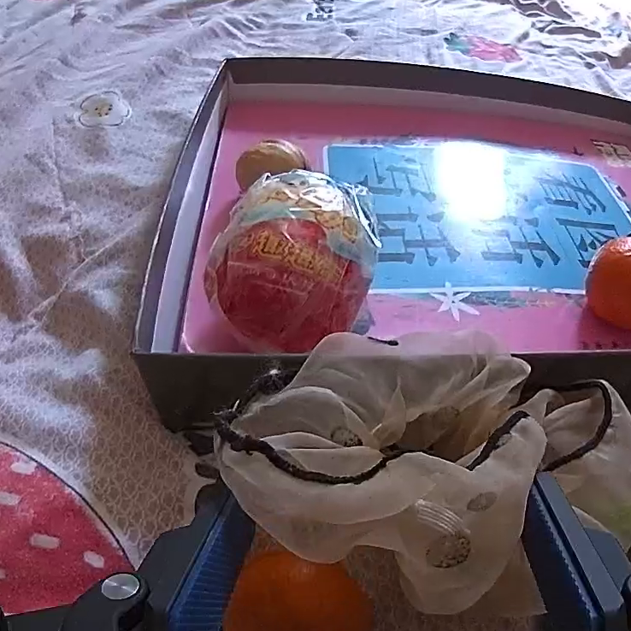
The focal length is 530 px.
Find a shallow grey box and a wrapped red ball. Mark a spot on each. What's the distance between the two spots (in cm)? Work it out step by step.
Shallow grey box: at (572, 374), depth: about 16.7 cm
Wrapped red ball: at (288, 265), depth: about 15.0 cm
Offset across the image: about 9.5 cm
Depth offset = 16.7 - 15.0 = 1.7 cm
Total distance = sqrt(offset across the image^2 + depth offset^2) = sqrt(9.5^2 + 1.7^2) = 9.7 cm
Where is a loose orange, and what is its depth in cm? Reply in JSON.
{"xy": [293, 616], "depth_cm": 11.2}
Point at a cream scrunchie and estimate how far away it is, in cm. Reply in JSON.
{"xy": [392, 468], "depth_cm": 9.8}
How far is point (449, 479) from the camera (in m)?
0.099
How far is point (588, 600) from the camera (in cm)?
7.4
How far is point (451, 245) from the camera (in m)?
0.231
